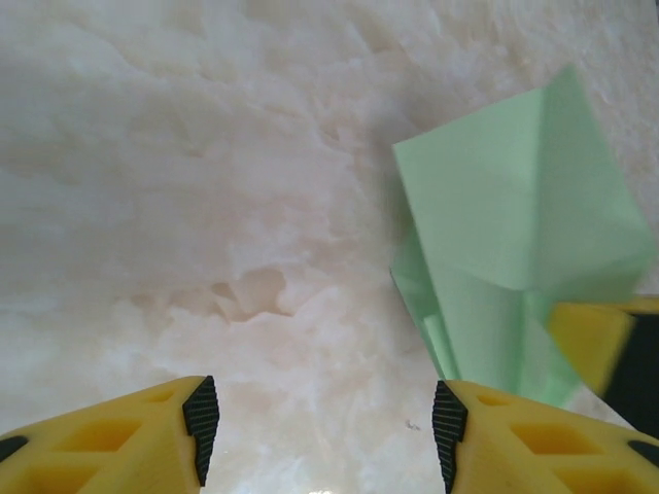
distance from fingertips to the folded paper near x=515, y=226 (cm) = 15.6
